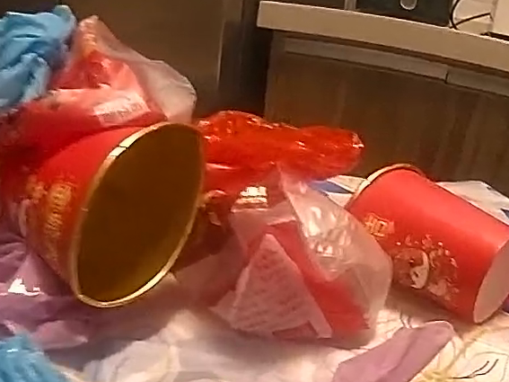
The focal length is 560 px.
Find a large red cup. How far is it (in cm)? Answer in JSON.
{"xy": [451, 251], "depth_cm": 26.3}
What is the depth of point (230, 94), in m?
0.915
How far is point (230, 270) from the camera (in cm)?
23.9
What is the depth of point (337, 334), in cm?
25.6
